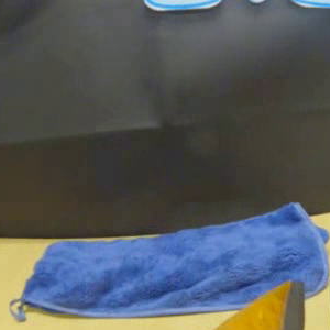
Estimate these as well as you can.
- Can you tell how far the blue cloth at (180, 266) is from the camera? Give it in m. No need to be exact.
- 0.39 meters or so.
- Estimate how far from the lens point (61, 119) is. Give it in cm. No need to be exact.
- Close to 56 centimeters.
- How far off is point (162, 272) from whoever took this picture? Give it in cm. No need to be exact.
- The camera is 39 centimeters from point (162, 272).
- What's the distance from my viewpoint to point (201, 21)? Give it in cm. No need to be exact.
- Around 52 centimeters.
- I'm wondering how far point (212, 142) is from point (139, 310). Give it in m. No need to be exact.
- Estimated: 0.32 meters.
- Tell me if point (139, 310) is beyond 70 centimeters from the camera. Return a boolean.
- False
